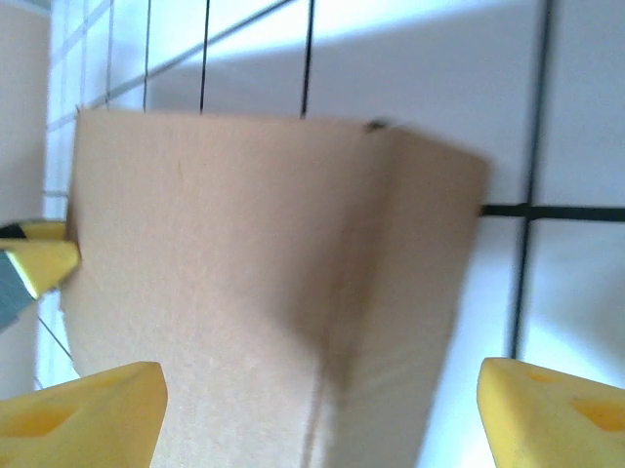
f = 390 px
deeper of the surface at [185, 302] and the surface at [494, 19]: The surface at [185, 302].
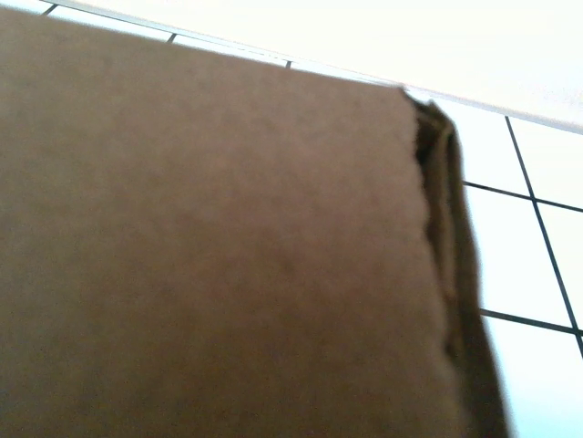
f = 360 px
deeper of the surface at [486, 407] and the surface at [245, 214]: The surface at [245, 214].
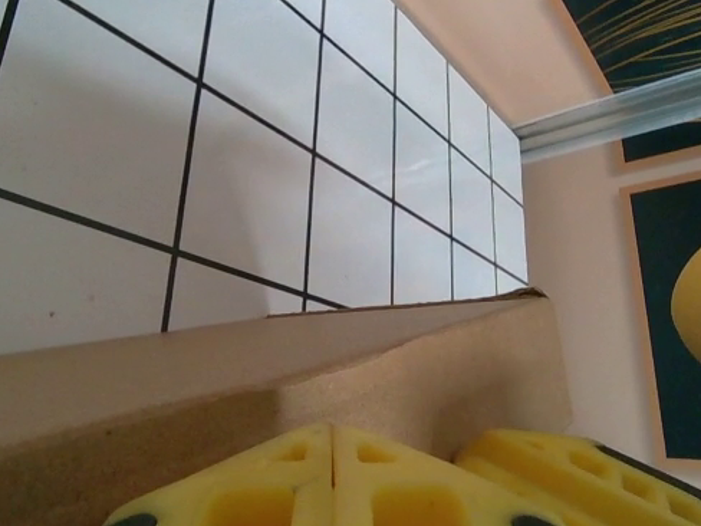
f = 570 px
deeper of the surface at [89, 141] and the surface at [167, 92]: The surface at [167, 92].
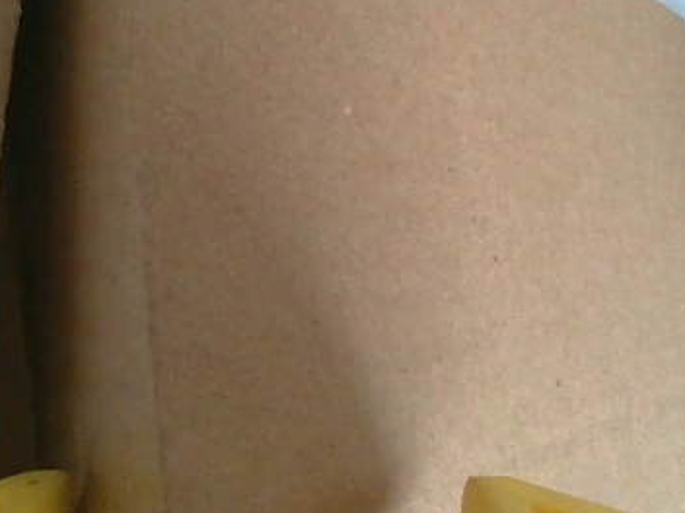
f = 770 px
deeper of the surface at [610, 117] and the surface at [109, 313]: The surface at [610, 117].
